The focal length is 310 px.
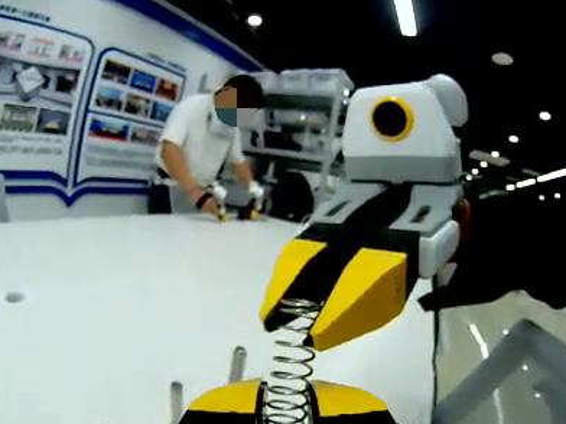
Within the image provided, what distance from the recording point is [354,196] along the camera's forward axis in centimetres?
18.3

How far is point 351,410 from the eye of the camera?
0.243ft

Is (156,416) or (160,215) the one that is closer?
(156,416)

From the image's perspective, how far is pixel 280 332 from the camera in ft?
1.54

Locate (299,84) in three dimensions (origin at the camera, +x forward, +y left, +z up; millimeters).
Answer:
(2525, -146, 1125)

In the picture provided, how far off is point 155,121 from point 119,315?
8.100 feet

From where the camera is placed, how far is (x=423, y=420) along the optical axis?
27.5cm

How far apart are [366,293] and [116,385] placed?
0.997 feet

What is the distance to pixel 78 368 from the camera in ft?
0.85

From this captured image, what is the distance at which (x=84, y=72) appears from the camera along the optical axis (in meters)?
1.75

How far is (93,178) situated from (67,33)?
3.848 feet

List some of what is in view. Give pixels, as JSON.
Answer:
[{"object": "small steel coil spring", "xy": [292, 368]}]

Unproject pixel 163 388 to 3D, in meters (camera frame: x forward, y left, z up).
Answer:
(0.276, 0.131, -0.191)

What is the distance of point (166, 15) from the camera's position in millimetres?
2194

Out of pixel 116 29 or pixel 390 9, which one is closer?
pixel 116 29

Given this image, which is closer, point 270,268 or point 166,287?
point 166,287

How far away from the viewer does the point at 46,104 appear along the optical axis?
156.0 centimetres

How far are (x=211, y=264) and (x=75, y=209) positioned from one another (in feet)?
6.20
